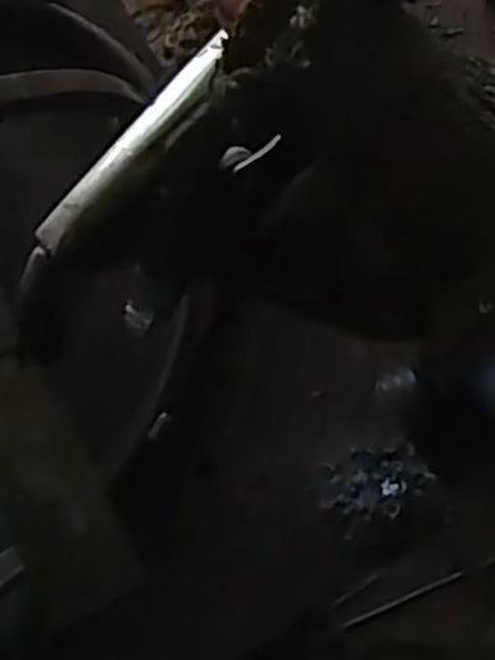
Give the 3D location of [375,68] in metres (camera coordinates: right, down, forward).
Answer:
(0.024, -0.048, 0.156)

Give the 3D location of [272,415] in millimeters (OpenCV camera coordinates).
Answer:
(9, 31, 325)

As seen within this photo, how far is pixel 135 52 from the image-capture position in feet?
1.13

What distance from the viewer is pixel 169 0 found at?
121.4 centimetres

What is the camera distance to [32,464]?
0.28 meters

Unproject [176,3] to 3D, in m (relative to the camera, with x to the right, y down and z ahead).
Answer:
(-0.101, -0.471, 1.210)

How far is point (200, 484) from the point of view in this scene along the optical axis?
32.7 centimetres

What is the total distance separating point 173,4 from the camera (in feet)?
3.97

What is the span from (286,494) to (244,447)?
0.88 inches

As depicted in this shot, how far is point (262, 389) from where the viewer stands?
32.4 cm

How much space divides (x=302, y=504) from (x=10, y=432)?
0.11 meters

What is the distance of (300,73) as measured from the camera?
0.16m

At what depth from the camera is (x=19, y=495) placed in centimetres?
27.7

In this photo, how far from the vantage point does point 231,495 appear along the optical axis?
327 millimetres
